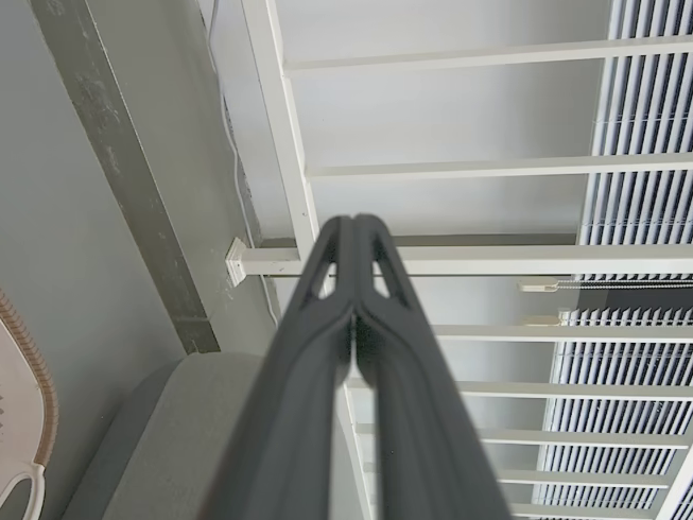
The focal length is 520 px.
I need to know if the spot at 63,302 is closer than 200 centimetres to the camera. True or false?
True

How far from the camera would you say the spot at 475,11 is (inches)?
34 inches

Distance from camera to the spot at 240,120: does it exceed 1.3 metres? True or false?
False

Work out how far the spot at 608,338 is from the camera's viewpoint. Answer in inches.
41 inches

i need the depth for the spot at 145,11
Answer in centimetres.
69 centimetres

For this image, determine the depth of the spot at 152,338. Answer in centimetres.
86 centimetres

